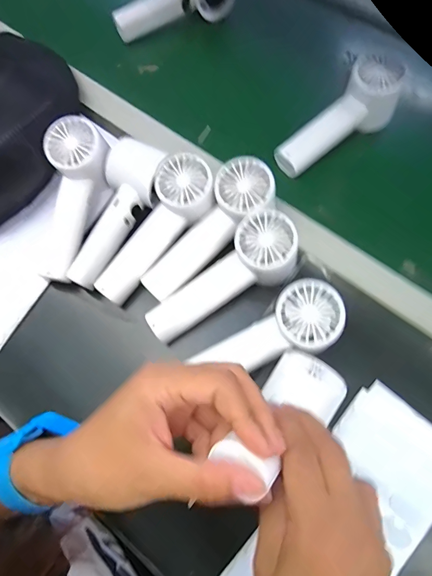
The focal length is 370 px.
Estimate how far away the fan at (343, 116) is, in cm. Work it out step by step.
Edges: (397, 61), (291, 178)
Physical span ≈ 16.9 cm
Span in pixels = √((397 − 291)² + (178 − 61)²) = 158 px
Distance from the camera = focal length × physical span ÷ span in pixels = 370 × 16.9 ÷ 158 = 39.6 cm
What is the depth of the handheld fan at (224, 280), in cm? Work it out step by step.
Edges: (165, 343), (291, 220)
Physical span ≈ 16.6 cm
Span in pixels = √((291 − 165)² + (343 − 220)²) = 176 px
Distance from the camera = focal length × physical span ÷ span in pixels = 370 × 16.6 ÷ 176 = 34.9 cm
